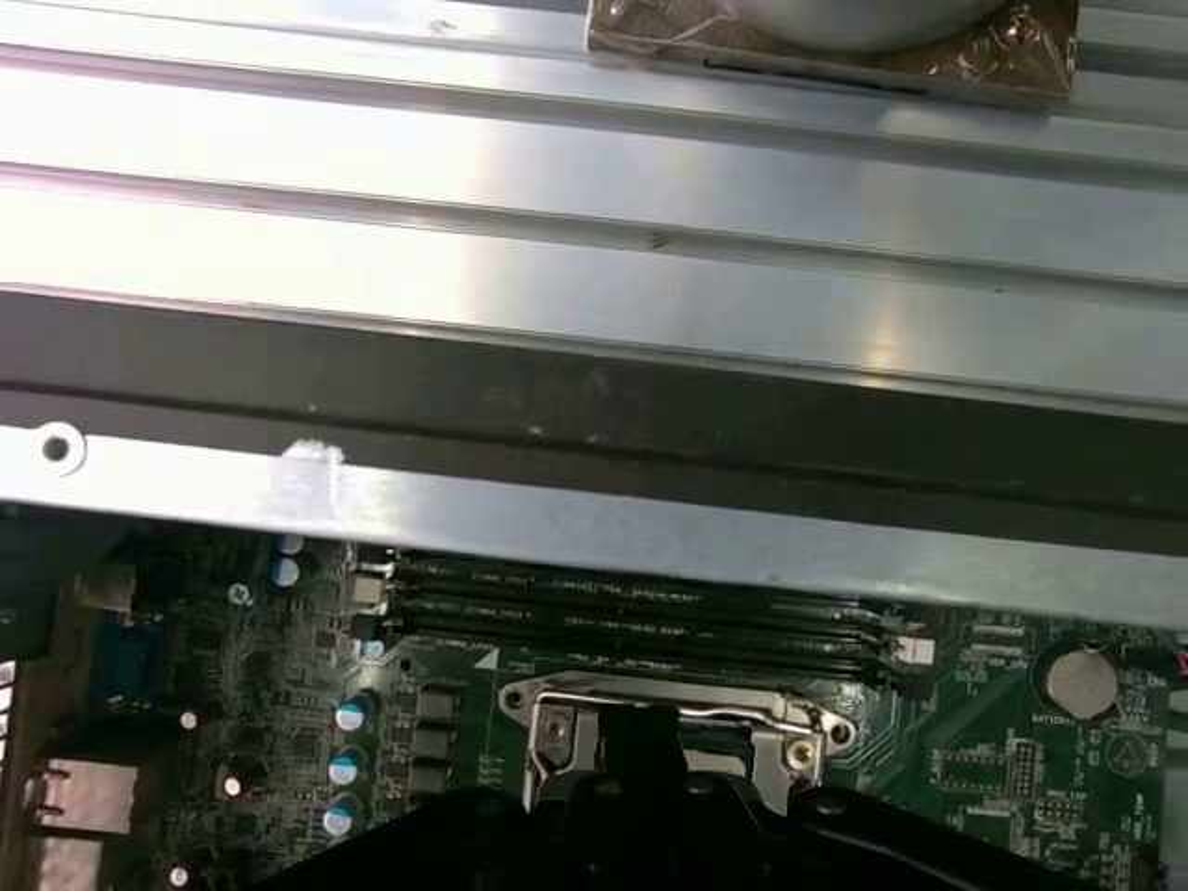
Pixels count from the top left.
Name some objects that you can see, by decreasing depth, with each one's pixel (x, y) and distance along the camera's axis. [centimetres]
1. brown box: [1023, 54], 23.9 cm
2. green motherboard: [344, 706], 20.2 cm

